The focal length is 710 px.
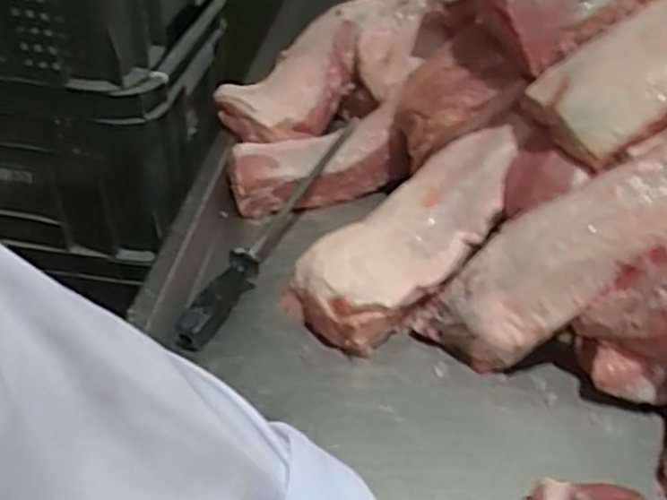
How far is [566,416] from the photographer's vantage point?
0.691 metres

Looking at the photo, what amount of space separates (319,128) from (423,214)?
30.7 cm

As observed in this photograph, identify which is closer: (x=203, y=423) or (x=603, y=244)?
(x=203, y=423)

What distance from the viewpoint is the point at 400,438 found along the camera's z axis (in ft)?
2.144

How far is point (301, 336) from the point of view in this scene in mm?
738

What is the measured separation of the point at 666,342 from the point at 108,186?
65.1 centimetres

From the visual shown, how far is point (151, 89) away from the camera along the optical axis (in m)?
0.809

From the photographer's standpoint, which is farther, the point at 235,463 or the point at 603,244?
the point at 603,244

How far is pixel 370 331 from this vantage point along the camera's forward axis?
727 mm

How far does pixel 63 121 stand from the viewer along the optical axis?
2.730ft

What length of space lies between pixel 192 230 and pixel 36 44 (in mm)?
272

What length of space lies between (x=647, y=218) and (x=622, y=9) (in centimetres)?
27.3

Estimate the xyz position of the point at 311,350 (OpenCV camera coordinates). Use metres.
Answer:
(-0.022, 0.103, 0.729)

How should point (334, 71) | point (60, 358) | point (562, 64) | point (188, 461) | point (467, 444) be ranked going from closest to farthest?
point (60, 358), point (188, 461), point (467, 444), point (562, 64), point (334, 71)

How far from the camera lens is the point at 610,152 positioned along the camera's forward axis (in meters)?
0.730

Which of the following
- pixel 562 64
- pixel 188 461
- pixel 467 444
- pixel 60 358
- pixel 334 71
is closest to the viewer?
pixel 60 358

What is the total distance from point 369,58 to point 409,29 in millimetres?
73

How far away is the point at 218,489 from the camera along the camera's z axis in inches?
12.60

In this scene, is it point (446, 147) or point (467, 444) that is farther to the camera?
point (446, 147)

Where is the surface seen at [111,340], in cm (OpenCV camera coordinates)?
(-9.3, 3.8, 29.9)

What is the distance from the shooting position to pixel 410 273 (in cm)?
76.0

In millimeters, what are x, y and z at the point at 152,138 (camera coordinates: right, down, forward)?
(-216, -133, 849)

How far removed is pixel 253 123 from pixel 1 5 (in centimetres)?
37.1
